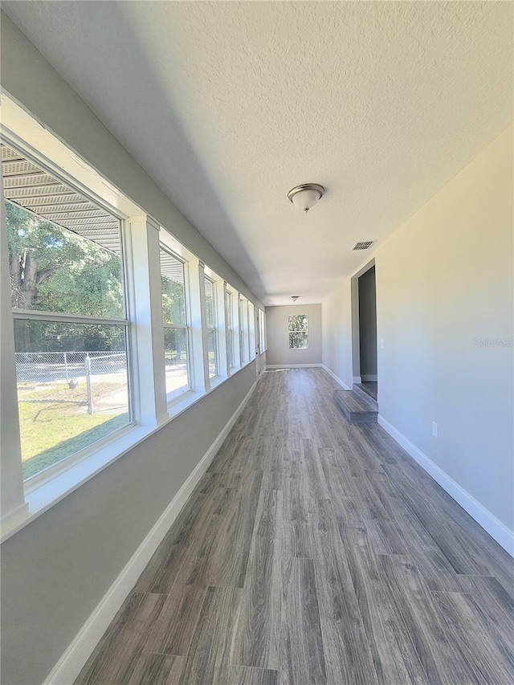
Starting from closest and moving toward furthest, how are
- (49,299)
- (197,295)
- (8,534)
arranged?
1. (8,534)
2. (49,299)
3. (197,295)

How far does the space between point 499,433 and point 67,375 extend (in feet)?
8.14

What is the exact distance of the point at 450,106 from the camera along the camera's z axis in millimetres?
1310

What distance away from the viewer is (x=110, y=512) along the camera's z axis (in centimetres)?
131

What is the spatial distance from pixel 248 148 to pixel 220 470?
269cm

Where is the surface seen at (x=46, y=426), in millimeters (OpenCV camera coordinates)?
(-901, 357, 1120)

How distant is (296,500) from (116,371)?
1.69m

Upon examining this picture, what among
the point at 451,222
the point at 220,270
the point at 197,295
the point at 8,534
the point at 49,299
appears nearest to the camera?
the point at 8,534

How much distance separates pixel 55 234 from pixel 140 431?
1.17 metres

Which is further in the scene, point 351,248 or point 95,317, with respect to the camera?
point 351,248

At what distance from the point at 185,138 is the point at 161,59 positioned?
0.42 meters

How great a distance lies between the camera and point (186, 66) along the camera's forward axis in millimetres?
1082

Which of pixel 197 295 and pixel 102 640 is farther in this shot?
pixel 197 295

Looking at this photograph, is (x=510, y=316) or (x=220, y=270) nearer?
(x=510, y=316)

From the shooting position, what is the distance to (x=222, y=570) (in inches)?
58.9

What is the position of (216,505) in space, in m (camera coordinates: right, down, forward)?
(-0.32, 1.30, 2.09)

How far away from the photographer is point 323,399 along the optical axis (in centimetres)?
534

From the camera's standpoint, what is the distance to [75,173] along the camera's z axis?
1.28 meters

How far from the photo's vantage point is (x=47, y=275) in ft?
3.75

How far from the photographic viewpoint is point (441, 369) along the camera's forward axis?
2.23 metres

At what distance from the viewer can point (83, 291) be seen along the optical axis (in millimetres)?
1377

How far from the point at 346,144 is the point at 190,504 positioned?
109 inches

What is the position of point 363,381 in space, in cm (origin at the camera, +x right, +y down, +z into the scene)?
(248, 92, 610)
